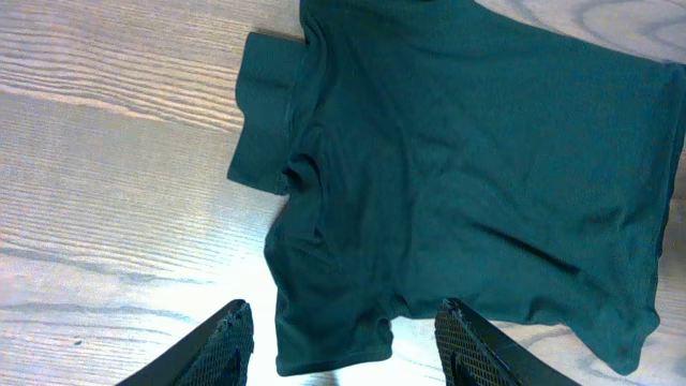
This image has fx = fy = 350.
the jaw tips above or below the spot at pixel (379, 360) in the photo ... above
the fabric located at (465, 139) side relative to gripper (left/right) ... right
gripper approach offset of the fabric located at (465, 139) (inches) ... 15
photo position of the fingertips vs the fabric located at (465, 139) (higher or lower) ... lower
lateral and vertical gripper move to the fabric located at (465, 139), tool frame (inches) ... right by 6, down by 3
